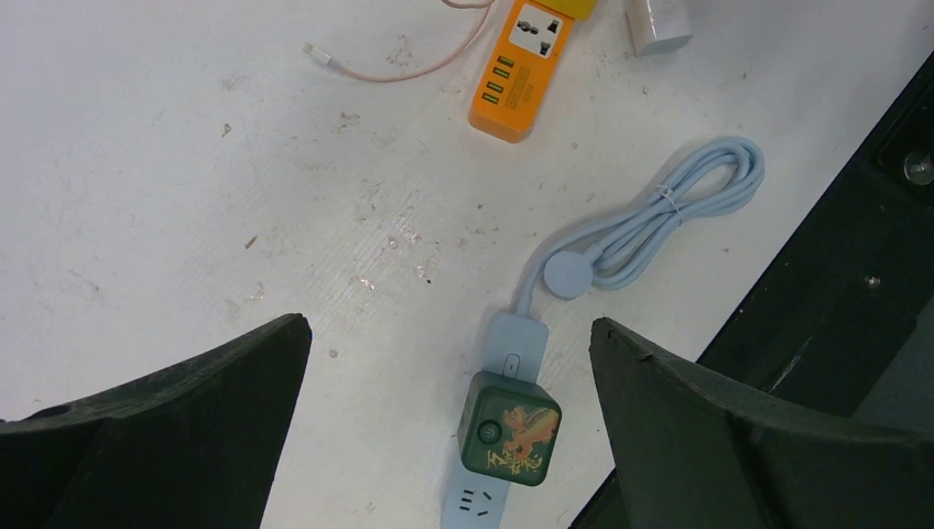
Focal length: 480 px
Are my fingertips within 27 inches of the orange power strip at (536,30)? (Y/N)
Y
Under 14 inches from my fingertips to the pale blue power strip at (627,236)? (Y/N)
Y
